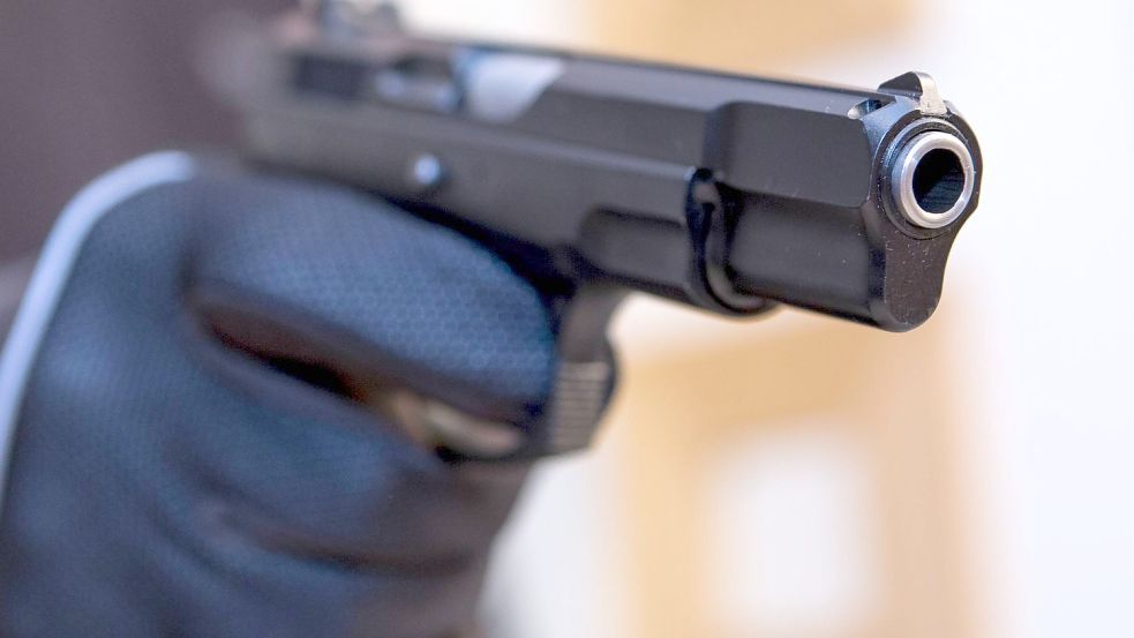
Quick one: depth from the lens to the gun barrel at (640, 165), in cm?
26.4
